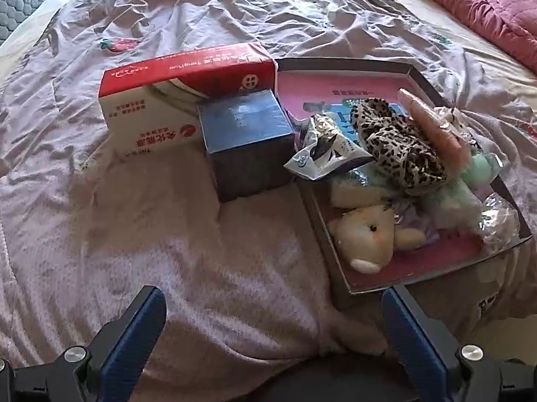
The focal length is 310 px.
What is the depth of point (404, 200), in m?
0.254
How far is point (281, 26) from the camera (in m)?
0.509
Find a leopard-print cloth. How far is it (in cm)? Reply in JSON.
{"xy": [404, 155], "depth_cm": 23.0}
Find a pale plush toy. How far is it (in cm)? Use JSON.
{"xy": [368, 237], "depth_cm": 22.6}
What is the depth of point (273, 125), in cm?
26.2
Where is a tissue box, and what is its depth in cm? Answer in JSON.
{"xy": [249, 136], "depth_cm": 25.4}
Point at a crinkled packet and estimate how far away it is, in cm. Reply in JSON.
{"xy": [325, 153], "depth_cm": 25.8}
